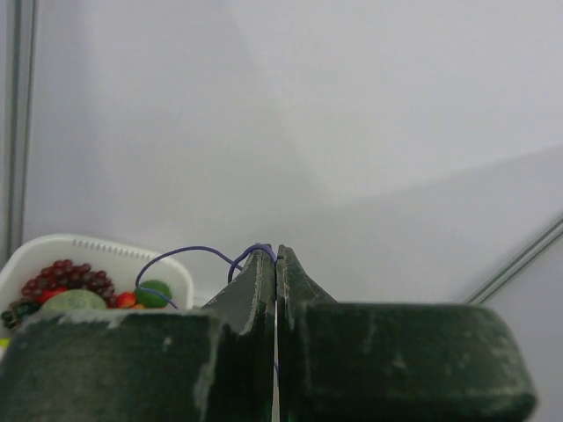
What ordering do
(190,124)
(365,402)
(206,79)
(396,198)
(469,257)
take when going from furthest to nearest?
(469,257), (396,198), (190,124), (206,79), (365,402)

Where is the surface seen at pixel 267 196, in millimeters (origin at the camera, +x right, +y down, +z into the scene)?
(-32, -37, 772)

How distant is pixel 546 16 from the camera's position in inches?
23.36

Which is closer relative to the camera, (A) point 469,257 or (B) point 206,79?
(B) point 206,79

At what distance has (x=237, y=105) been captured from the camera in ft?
2.13

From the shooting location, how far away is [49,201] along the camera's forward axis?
745 millimetres

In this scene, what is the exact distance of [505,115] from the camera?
0.69 metres

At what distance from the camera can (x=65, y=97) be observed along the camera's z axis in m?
0.62

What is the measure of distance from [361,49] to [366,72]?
0.137 ft

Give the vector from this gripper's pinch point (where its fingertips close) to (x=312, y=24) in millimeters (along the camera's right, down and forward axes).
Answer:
(54, -336, 428)

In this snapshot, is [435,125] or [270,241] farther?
[270,241]

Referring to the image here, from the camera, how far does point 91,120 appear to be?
2.132 feet

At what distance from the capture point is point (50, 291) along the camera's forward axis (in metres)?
0.68

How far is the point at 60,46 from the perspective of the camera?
1.880 feet

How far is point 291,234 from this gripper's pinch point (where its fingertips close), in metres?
0.69

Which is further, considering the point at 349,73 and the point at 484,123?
the point at 484,123

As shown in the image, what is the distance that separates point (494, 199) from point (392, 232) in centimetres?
25.0

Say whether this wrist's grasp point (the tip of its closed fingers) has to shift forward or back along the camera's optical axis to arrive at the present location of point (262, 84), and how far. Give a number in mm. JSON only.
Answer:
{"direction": "forward", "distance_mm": 482}

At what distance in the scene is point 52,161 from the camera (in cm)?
69.3

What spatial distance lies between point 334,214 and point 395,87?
0.30 m

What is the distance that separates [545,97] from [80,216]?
1010 mm

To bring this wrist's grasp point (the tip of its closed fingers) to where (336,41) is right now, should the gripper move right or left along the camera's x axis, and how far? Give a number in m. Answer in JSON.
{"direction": "right", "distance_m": 0.097}

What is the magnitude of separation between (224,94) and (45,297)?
20.86 inches

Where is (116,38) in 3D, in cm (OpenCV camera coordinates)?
(-27.7, -29.1, 57.0)

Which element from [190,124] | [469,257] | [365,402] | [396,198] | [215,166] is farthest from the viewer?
[469,257]

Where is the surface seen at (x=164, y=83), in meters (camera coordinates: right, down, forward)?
(-0.211, -0.233, 0.617)

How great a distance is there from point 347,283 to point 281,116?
0.51m
